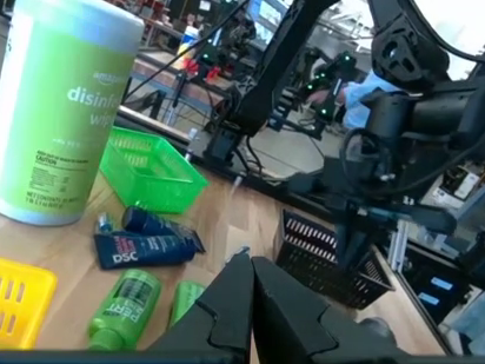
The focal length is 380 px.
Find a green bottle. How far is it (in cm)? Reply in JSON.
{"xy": [124, 313], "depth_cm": 29.6}
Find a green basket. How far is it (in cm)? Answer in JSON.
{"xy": [158, 184], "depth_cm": 48.7}
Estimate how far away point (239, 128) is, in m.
0.74
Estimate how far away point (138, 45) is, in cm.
34.9
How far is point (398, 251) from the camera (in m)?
0.73
